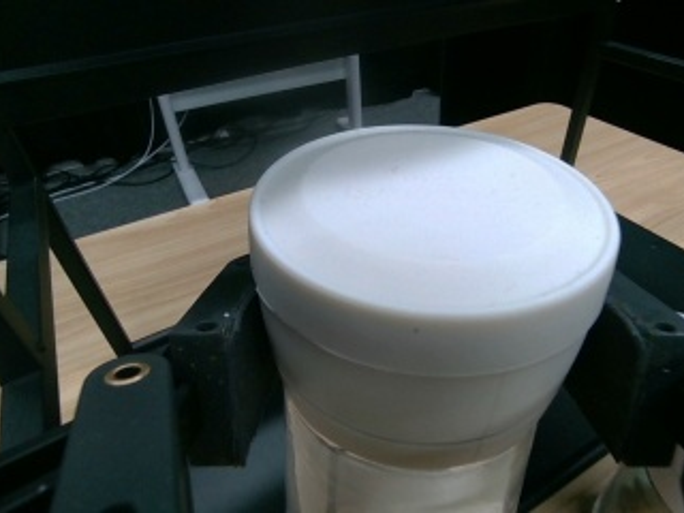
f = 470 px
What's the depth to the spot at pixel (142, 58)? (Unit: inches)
It's about 7.9 inches away.

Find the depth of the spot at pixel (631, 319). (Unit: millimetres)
Looks like 69 millimetres.

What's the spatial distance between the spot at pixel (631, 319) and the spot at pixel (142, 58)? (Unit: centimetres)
Just about 20.8 centimetres.

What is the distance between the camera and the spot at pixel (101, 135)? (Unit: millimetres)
1832 millimetres.

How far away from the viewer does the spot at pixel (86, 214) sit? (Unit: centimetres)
Its depth is about 165.1 centimetres.

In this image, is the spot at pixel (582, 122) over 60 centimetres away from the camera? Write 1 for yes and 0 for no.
0

